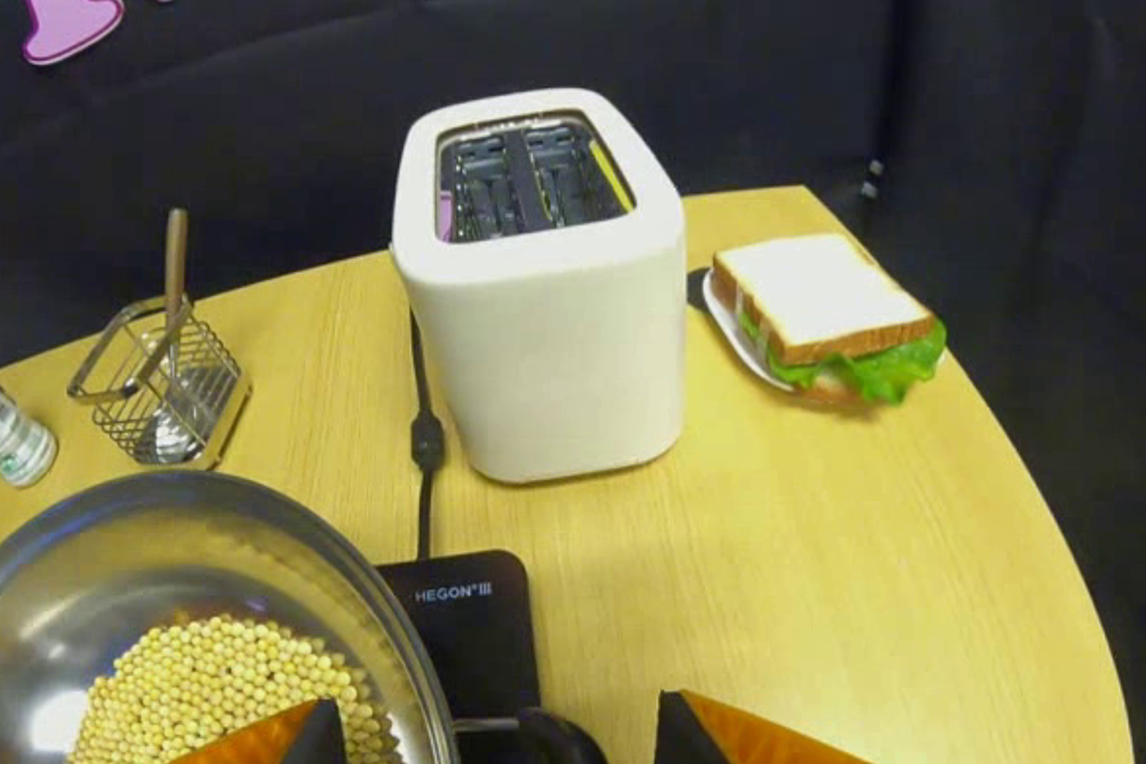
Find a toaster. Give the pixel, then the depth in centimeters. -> (543,286), 22.8 centimeters
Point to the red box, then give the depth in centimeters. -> This image doesn't seem to have a red box in it.
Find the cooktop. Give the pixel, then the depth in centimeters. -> (471,639), 24.4 centimeters
